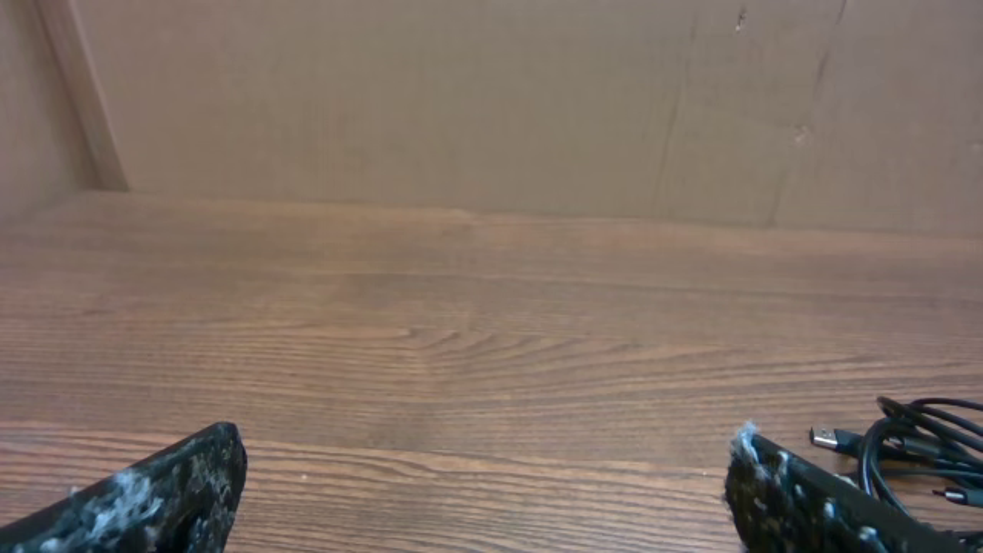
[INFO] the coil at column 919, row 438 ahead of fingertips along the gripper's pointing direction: 14.0 cm
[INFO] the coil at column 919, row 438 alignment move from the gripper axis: 24.0 cm right; 13.1 cm down
